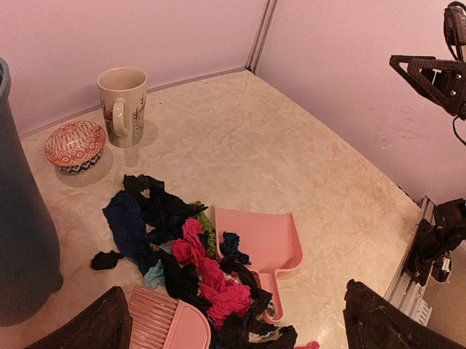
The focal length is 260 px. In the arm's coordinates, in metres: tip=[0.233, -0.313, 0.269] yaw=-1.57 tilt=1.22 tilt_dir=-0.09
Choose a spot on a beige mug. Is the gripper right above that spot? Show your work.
Beige mug: at (119, 123)
Where the gripper would land: (187, 347)
Error right in the picture ≈ -0.147 m
Error up in the picture ≈ 0.288 m
Picture right, in the arm's axes = (cos(yaw), sin(yaw)) = (cos(-1.57), sin(-1.57)) = (0.001, -1.000)
Picture up, in the arm's axes = (-sin(yaw), cos(yaw)) = (1.000, 0.001)
Move = error right × picture right + error up × picture up = -0.147 × (0.001, -1.000) + 0.288 × (1.000, 0.001) = (0.288, 0.147) m
New position = tip + move = (0.233, -0.313) + (0.288, 0.147) = (0.521, -0.166) m
Length of the move = √(0.288² + 0.147²) = 0.323 m
Lined up (within 0.02 m)? 0.323 ≥ 0.02, so no
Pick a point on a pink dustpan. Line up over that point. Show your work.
Pink dustpan: at (269, 238)
Where the gripper would land: (187, 347)
Error right in the picture ≈ 0.124 m
Error up in the picture ≈ 0.182 m
Picture right, in the arm's axes = (cos(yaw), sin(yaw)) = (cos(-1.57), sin(-1.57)) = (0.001, -1.000)
Picture up, in the arm's axes = (-sin(yaw), cos(yaw)) = (1.000, 0.001)
Move = error right × picture right + error up × picture up = 0.124 × (0.001, -1.000) + 0.182 × (1.000, 0.001) = (0.182, -0.124) m
New position = tip + move = (0.233, -0.313) + (0.182, -0.124) = (0.415, -0.437) m
Length of the move = √(0.182² + (-0.124)²) = 0.220 m
Lined up already (within 0.02 m)? 0.220 ≥ 0.02, so no
